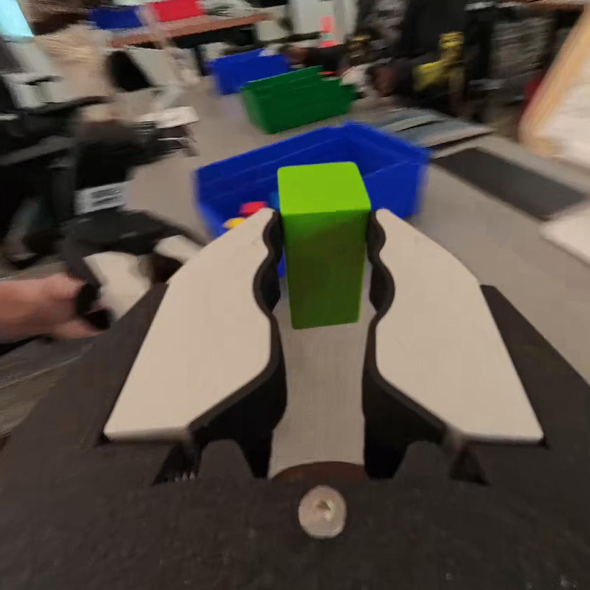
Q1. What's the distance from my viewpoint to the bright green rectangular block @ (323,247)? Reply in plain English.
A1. 13.1 cm or so.

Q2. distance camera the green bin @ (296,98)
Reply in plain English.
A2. The green bin @ (296,98) sits about 96.1 cm away.

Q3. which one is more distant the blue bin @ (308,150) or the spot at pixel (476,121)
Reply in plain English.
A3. I'd go with the spot at pixel (476,121).

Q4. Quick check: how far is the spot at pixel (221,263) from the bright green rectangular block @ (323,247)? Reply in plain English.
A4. Roughly 4.3 cm in a straight line.

